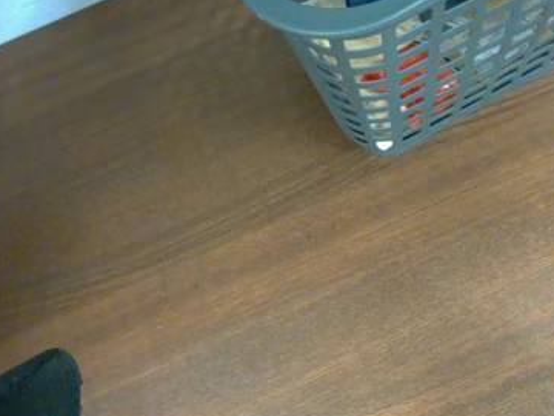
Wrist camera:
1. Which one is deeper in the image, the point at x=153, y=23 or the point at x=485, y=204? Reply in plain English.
The point at x=153, y=23 sits farther back.
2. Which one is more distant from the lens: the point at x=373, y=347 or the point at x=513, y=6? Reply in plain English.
The point at x=373, y=347 is more distant.
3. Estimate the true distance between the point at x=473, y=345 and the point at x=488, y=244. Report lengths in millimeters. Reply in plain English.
Close to 101 mm.
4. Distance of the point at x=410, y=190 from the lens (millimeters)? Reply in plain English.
Its depth is about 520 mm.
